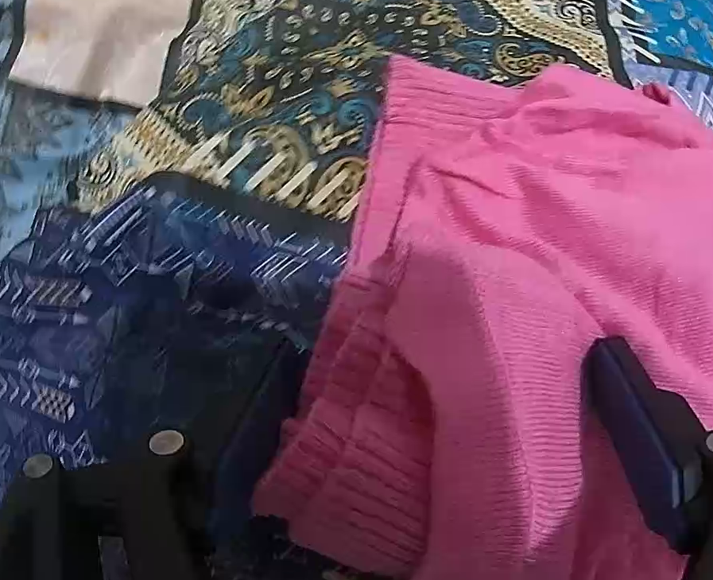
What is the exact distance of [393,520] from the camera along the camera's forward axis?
9.7cm

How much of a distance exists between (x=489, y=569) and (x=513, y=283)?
2.43 inches

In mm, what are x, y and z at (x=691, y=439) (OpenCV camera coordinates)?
(56, 29, 68)

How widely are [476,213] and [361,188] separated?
0.041 m

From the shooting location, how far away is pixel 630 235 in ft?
0.358

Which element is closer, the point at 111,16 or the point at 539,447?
the point at 539,447

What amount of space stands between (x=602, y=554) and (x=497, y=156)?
0.112 m

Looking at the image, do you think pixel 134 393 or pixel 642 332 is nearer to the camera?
pixel 642 332

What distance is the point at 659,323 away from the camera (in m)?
0.100

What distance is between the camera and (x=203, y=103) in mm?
172

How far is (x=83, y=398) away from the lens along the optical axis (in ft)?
0.420

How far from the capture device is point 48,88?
0.605 ft

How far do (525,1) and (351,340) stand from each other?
0.626 ft

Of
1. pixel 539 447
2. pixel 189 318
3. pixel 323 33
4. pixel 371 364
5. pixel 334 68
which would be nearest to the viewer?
pixel 539 447

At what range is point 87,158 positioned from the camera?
0.191 meters

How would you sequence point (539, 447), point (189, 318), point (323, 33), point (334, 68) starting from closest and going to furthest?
point (539, 447) < point (189, 318) < point (334, 68) < point (323, 33)

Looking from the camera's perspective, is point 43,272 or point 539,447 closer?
point 539,447

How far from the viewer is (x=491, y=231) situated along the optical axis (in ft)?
0.402

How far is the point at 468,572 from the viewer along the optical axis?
0.292 ft

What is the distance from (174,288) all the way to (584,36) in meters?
0.193

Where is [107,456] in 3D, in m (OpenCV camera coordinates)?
(-0.072, 0.048, 0.120)

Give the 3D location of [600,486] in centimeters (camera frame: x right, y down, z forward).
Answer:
(4.8, 4.2, 8.6)
